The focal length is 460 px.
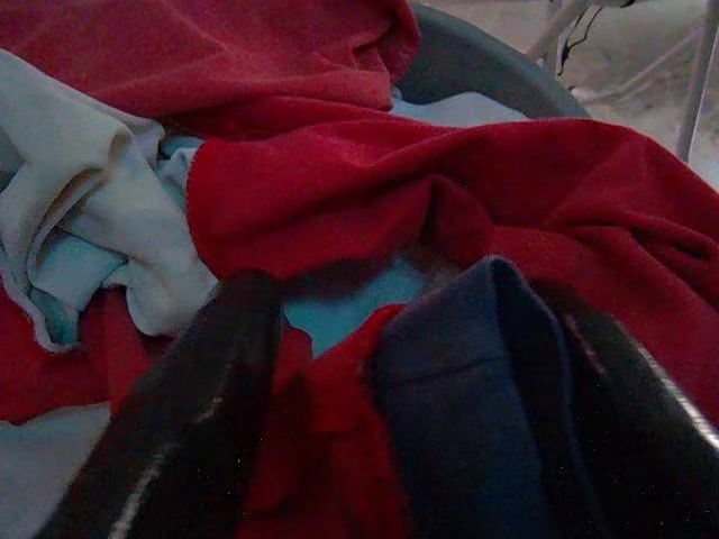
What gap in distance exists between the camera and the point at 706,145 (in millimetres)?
1018

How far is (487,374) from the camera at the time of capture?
0.074 m

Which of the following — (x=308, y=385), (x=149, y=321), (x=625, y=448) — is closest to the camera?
(x=625, y=448)

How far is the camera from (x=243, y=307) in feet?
0.258

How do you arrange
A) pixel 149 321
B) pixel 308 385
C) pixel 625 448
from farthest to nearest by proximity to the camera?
pixel 149 321 > pixel 308 385 > pixel 625 448

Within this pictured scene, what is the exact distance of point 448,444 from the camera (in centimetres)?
7.7

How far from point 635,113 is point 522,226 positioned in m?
1.169

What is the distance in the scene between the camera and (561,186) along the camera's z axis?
0.126 m

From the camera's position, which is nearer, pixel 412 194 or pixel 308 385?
pixel 308 385

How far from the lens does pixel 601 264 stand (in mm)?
114

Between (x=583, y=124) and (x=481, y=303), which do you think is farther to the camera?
(x=583, y=124)

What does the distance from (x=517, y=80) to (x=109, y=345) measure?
207mm

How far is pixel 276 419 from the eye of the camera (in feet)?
0.279

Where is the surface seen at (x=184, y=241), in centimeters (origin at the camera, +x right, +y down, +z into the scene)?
(-4.9, -0.7, 12.3)

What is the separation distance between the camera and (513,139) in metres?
0.122

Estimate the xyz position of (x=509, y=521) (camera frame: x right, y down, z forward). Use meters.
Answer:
(0.023, 0.039, 0.070)

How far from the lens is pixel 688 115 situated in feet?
2.540

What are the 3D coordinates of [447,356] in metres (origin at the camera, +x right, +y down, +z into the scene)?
(0.015, 0.015, 0.079)

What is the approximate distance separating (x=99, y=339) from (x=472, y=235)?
0.355 ft

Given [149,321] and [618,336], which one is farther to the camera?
[149,321]

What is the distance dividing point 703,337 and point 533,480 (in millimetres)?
59

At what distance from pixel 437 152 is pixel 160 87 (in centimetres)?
9.0
